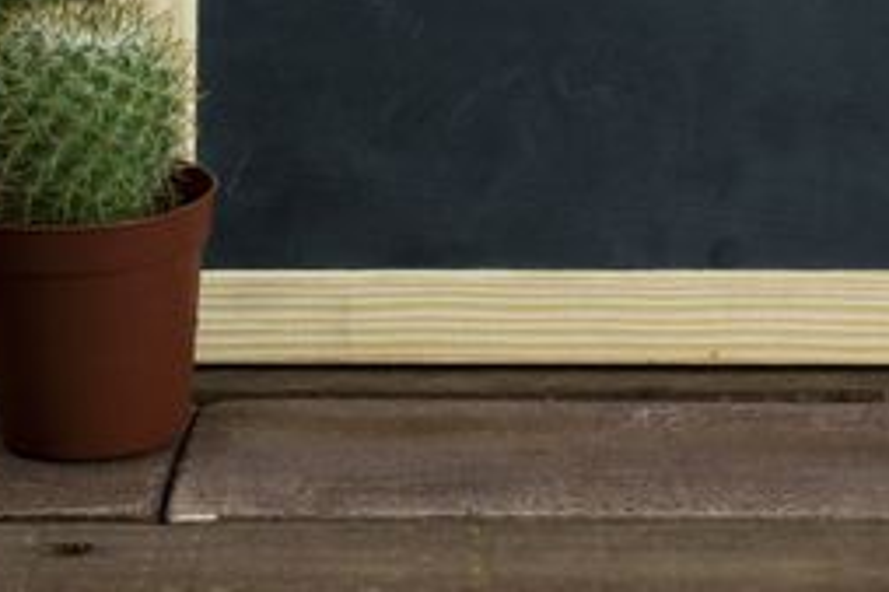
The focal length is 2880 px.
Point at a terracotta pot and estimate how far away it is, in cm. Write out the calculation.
Location: (89, 324)
Endpoints: (75, 457), (106, 225)
Span in the image = √((106 − 75)² + (457 − 225)²) = 234 px
Real span ≈ 5.2 cm
Depth = focal length × real span / span in the image = 2880 × 5.2 / 234 = 64.0 cm
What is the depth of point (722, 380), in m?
0.71
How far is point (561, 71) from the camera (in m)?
0.72
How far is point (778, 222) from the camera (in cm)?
72.0
